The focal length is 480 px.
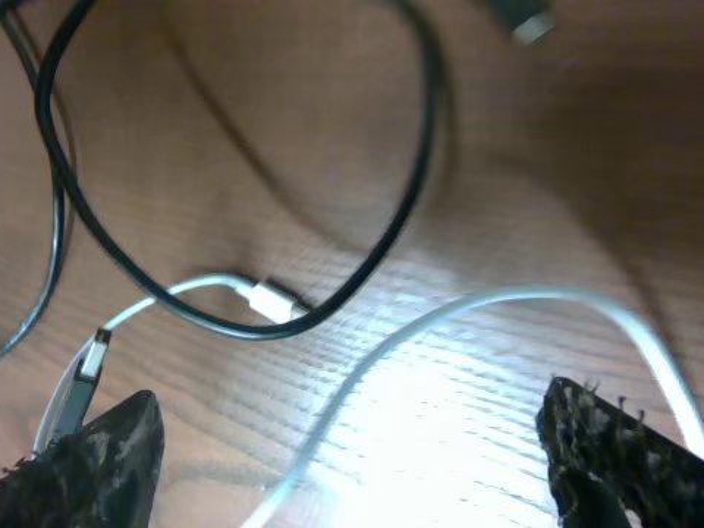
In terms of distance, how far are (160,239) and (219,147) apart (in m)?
0.049

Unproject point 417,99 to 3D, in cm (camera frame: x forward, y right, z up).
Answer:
(15.0, 2.0, 5.2)

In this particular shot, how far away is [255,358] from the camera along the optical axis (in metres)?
0.186

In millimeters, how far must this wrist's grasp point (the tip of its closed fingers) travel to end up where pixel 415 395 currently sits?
72

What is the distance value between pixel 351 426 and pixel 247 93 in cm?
12.8

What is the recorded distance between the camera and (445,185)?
15.0cm

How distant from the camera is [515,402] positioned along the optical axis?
149 millimetres

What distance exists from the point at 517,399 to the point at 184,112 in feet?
0.528

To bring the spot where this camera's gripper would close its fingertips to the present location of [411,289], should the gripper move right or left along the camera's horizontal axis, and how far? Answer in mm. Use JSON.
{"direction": "right", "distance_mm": 22}

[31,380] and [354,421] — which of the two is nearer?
[354,421]

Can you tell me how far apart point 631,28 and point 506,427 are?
11.9cm

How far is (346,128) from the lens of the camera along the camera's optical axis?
6.32 inches

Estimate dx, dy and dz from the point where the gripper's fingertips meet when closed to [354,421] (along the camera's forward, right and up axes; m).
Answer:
(0.077, 0.003, -0.023)

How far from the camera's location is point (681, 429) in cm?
13.2

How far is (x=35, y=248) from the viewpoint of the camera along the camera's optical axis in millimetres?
233

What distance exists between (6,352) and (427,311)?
0.237 metres

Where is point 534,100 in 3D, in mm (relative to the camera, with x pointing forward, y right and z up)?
(137, 52, 47)

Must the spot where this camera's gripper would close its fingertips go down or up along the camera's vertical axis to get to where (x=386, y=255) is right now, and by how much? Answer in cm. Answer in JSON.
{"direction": "up", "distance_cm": 3.7}

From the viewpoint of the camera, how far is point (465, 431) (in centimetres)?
15.6

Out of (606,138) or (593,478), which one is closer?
(593,478)

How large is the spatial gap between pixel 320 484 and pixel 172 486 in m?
0.079

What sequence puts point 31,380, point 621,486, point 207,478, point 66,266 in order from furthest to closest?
point 31,380
point 66,266
point 207,478
point 621,486

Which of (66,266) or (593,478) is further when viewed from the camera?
(66,266)

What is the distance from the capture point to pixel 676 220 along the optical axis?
127 millimetres

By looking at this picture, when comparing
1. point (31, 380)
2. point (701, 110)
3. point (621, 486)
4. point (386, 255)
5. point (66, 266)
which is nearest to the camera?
point (621, 486)

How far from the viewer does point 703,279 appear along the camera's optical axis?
0.414 ft

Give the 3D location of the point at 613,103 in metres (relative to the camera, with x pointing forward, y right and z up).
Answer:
(0.130, 0.071, 0.044)
